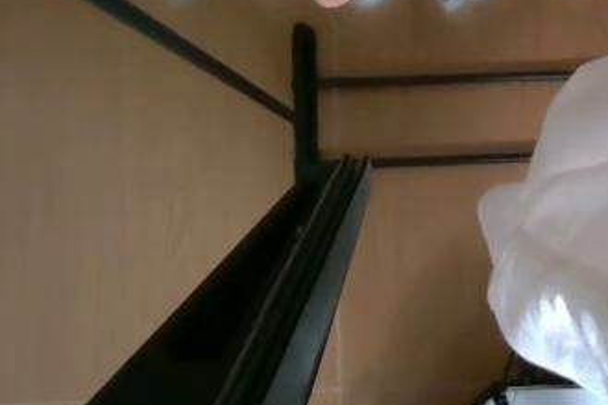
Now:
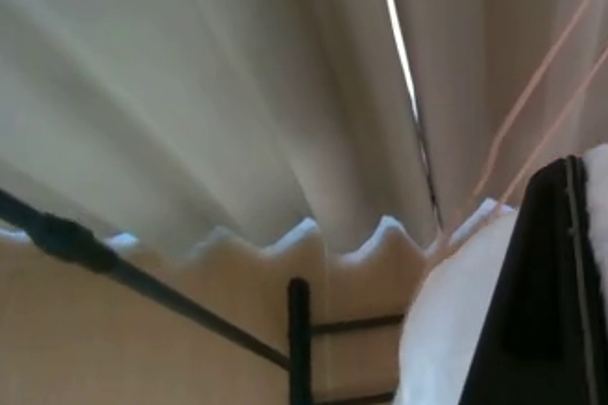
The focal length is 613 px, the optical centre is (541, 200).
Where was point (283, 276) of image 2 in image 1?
[287, 20]
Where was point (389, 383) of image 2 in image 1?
[399, 148]
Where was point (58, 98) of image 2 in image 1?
out of view
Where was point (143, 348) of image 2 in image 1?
[139, 84]
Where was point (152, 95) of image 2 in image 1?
out of view
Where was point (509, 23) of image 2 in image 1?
out of view
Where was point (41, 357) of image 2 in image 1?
[35, 82]
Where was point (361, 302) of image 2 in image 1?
[372, 57]
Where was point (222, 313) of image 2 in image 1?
[222, 54]
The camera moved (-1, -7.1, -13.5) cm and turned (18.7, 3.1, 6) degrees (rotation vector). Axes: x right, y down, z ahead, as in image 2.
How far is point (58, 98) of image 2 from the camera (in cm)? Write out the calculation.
Match in image 1: out of view, so can't triangulate
Depth by eye ≈ 85.7 cm
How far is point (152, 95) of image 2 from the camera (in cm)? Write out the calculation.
Match in image 1: out of view, so can't triangulate
Depth by eye ≈ 83.8 cm
